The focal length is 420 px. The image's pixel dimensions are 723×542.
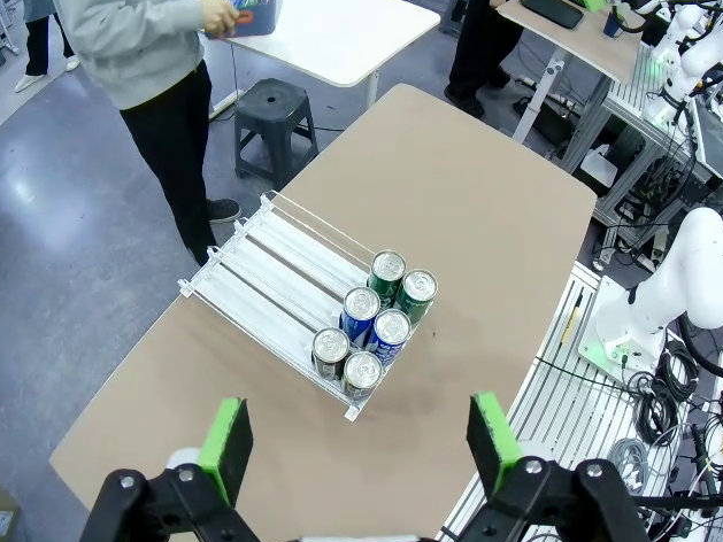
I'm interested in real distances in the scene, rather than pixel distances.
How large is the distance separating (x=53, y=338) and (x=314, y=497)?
158.0 centimetres

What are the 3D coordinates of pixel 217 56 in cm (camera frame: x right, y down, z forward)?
(-95.9, -143.4, 240.0)

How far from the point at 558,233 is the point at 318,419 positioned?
0.638 metres

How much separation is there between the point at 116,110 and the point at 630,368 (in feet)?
9.238

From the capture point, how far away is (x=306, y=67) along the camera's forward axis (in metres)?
1.035

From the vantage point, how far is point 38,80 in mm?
2258

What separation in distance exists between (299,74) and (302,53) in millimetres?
1461

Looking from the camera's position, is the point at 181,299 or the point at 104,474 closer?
the point at 104,474

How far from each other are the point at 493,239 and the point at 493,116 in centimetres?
187.5

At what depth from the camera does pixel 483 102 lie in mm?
2430

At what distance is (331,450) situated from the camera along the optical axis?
2.004 ft

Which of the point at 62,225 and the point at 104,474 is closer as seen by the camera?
the point at 104,474

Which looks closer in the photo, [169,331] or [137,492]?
[137,492]

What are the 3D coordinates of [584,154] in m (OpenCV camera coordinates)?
(1.055, -0.554, 1.714)

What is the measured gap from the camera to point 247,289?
2.344ft

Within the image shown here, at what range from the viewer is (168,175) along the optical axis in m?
1.178

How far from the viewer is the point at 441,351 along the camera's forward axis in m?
0.704

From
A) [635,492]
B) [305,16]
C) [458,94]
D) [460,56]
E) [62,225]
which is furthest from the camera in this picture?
[458,94]

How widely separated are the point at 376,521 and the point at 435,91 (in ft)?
8.080

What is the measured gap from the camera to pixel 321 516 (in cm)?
56.0

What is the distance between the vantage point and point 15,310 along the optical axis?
149.2 centimetres

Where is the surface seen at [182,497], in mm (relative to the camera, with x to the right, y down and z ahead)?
(-45, 57, 87)

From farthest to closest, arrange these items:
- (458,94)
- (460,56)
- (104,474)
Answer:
(458,94)
(460,56)
(104,474)
